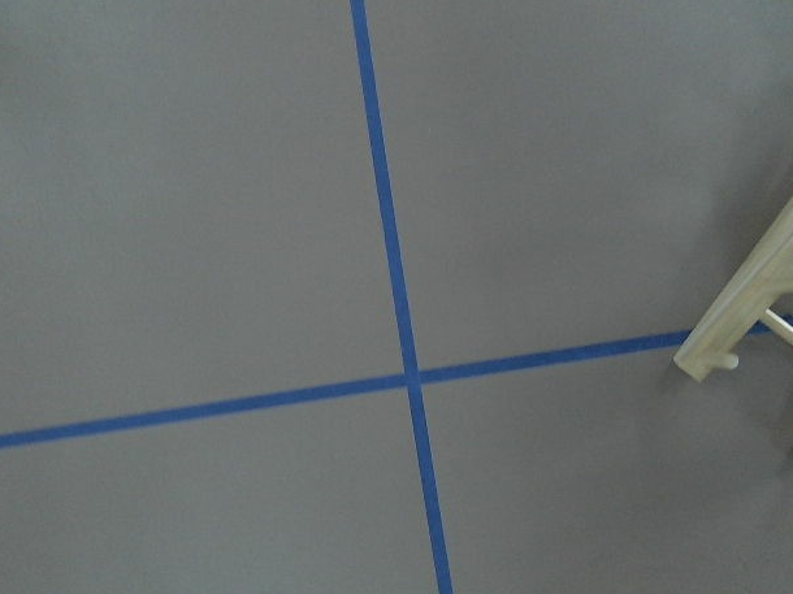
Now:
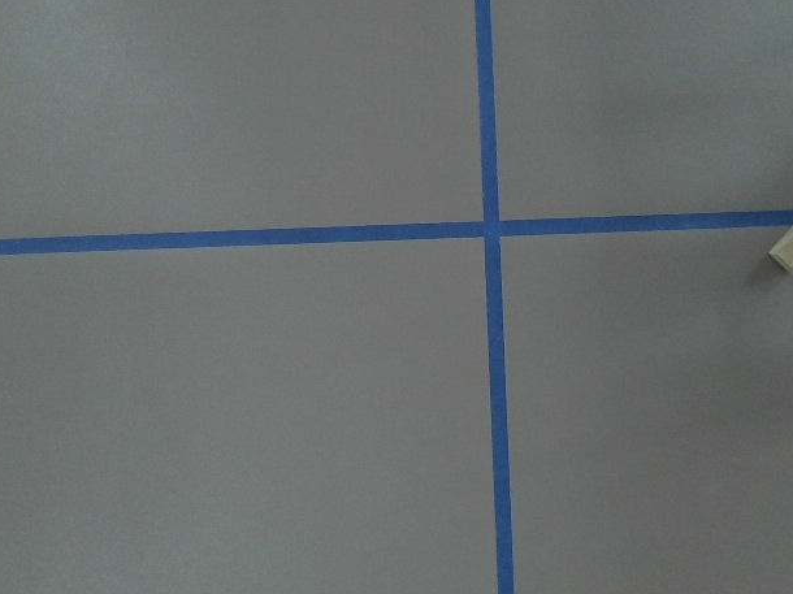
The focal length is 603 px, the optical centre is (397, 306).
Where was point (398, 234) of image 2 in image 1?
[332, 393]
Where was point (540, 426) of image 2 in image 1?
[476, 549]
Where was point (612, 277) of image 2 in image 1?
[523, 409]
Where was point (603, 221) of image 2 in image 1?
[509, 361]
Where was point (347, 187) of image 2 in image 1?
[284, 357]
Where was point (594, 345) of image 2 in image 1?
[515, 471]
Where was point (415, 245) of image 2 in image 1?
[348, 401]
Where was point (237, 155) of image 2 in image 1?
[186, 340]
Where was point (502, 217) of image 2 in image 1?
[420, 368]
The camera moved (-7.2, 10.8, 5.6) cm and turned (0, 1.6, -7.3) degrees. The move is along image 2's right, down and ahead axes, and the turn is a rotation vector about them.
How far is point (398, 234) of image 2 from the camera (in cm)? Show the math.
Same point in image 1: (332, 393)
Lens distortion: small
With the camera's turn undone = (332, 393) rotated by (0, -1.6, 7.3) degrees = (304, 383)
Shift in y = 383 − 234 = 149 px
Pixels from centre = 383 − 306 = 77 px
Depth = (focal length × move down − pixels from centre × move ahead) ÷ shift = (603 × 10.8 − 77 × 5.6) ÷ 149 = (6512.4 − 431.2) ÷ 149 = 6081.2 ÷ 149 = 40.8 cm
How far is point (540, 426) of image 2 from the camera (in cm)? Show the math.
Same point in image 1: (476, 549)
Lens distortion: small
With the camera's turn undone = (476, 549) rotated by (0, -1.6, 7.3) degrees = (428, 555)
Shift in y = 555 − 426 = 129 px
Pixels from centre = 555 − 306 = 249 px
Depth = (focal length × move down − pixels from centre × move ahead) ÷ shift = (603 × 10.8 − 249 × 5.6) ÷ 129 = (6512.4 − 1394.4) ÷ 129 = 5118 ÷ 129 = 39.7 cm
